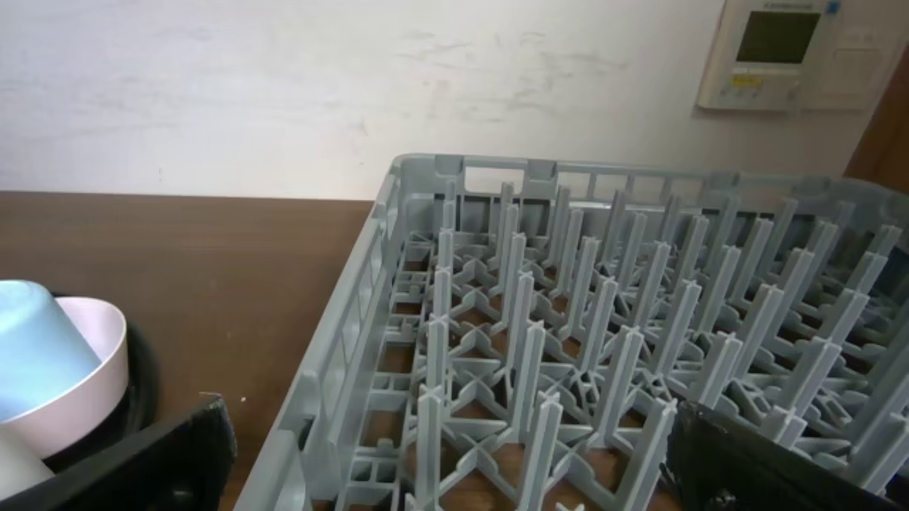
How far are the pincers' tips from the white bowl located at (51, 426)? Give it in centimeters.
~28.7 centimeters

how far sideways is the light blue cup located at (49, 359) from the tool tip
Give it in centimeters.
Left 23.1 centimeters

In the approach direction, what's the distance between the fingertips and the light blue cup located at (49, 359)? Give it in centimeters.
~13.9 centimeters

